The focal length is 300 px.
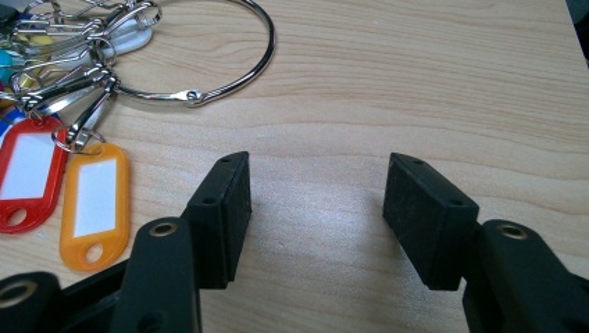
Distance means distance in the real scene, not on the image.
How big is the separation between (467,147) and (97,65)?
16.8 cm

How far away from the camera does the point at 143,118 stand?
13.0 cm

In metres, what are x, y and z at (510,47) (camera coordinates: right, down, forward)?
(0.114, -0.062, 0.157)

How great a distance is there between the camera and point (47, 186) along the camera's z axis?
11.0cm

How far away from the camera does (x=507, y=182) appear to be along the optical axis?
0.121 meters

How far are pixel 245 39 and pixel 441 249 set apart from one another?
134 millimetres

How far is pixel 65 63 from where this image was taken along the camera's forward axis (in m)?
0.141

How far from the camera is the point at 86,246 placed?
0.328 ft

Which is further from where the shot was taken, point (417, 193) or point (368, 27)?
point (368, 27)

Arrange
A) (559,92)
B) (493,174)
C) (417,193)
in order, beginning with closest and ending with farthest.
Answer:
(417,193) → (493,174) → (559,92)

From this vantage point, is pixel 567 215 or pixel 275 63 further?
pixel 275 63

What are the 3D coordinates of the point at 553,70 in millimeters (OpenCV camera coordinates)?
(130, -48, 150)

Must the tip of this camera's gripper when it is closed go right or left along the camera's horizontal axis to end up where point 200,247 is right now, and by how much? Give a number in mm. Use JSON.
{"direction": "left", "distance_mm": 31}

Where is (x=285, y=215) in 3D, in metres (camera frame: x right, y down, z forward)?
(-0.003, 0.018, 0.111)

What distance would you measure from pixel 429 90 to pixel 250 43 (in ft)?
0.299

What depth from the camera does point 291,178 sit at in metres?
0.118

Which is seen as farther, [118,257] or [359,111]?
[359,111]

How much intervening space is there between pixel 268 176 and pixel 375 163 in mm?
44

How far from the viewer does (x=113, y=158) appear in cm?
11.4

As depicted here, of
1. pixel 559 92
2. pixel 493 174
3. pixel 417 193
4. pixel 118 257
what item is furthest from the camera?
pixel 559 92

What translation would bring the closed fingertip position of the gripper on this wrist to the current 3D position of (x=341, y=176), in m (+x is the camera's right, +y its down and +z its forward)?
(0.010, -0.002, 0.007)

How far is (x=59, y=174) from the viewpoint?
0.113 m

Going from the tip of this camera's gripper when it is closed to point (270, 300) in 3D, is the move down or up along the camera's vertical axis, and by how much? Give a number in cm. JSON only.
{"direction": "down", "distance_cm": 3.7}

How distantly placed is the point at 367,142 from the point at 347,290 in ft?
0.196

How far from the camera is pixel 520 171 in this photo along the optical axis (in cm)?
12.3

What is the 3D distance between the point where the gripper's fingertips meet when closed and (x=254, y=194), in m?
0.024
